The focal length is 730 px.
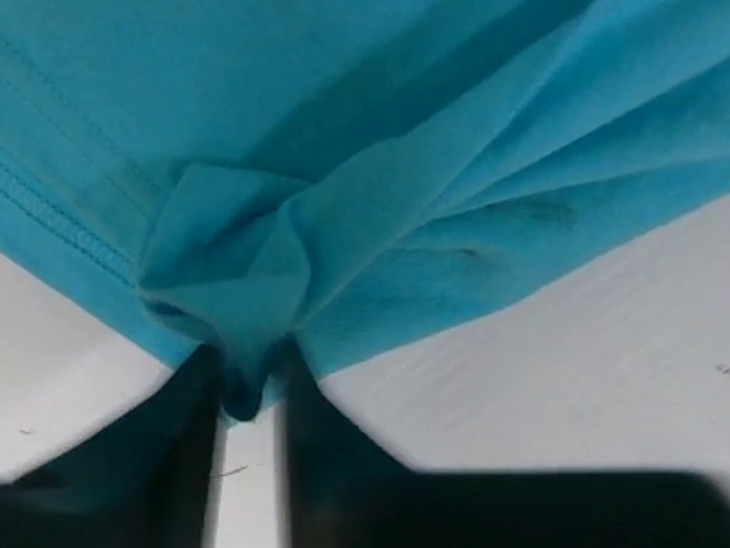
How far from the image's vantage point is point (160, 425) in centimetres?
9.3

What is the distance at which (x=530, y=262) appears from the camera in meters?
0.18

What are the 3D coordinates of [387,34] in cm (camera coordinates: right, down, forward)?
(0.4, -4.9, 14.8)

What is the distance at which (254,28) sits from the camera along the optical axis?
0.467ft

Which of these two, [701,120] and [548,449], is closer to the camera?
[701,120]

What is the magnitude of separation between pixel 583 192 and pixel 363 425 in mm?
88

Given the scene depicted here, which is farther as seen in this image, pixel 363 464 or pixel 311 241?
pixel 311 241

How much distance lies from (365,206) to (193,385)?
59mm

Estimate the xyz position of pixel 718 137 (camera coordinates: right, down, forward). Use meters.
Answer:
(0.075, -0.029, 0.163)

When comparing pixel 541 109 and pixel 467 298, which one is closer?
pixel 541 109

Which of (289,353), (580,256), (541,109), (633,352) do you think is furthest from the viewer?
(633,352)

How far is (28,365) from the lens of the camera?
0.583 feet

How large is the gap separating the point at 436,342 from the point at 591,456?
0.07m

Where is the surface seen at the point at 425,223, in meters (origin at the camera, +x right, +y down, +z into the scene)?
(0.013, -0.011, 0.163)

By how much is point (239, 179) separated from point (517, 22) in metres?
0.07

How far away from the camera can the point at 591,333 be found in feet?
0.66

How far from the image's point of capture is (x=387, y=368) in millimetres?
197

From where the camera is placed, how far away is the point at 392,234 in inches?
6.03

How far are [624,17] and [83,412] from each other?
6.32 inches

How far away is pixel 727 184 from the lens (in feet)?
0.59

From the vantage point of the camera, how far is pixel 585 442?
0.23 m

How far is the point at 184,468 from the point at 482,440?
0.15 metres

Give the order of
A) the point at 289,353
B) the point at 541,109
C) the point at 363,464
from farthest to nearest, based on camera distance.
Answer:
the point at 541,109 → the point at 289,353 → the point at 363,464
